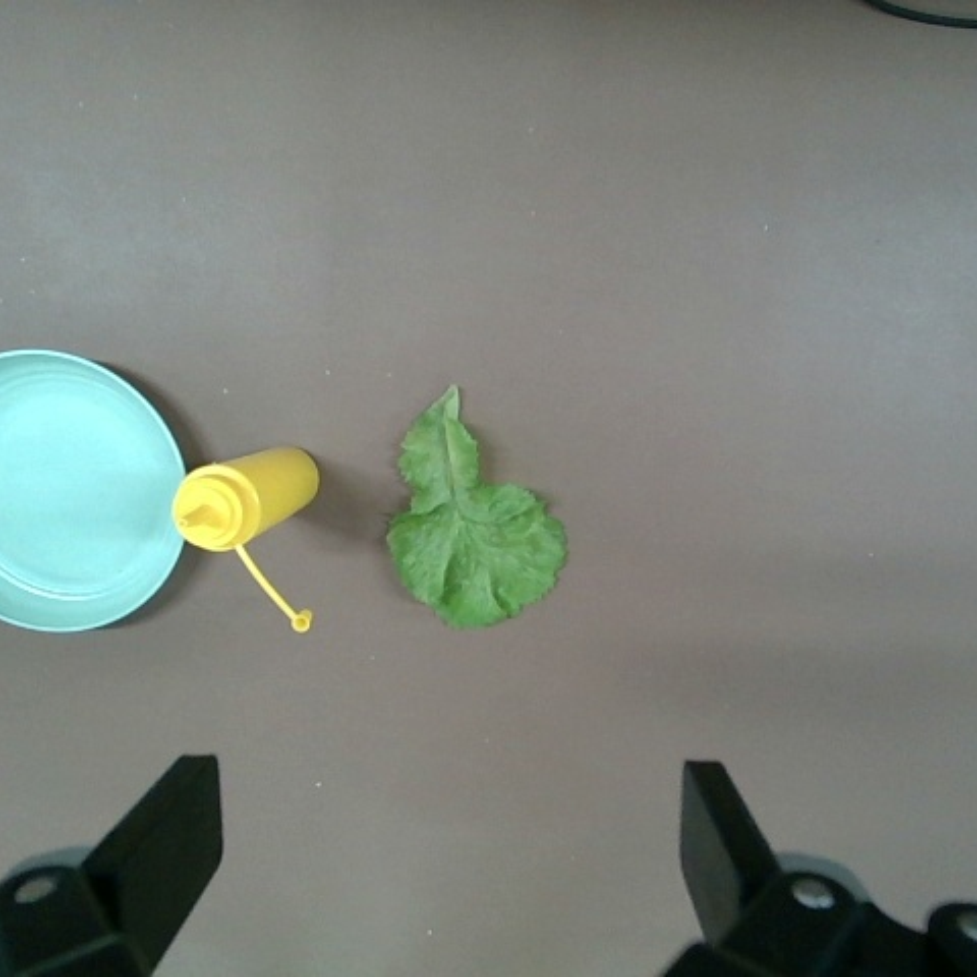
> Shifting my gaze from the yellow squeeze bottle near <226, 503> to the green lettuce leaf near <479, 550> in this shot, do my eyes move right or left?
Right
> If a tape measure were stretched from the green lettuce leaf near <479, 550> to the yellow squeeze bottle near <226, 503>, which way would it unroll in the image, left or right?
Left
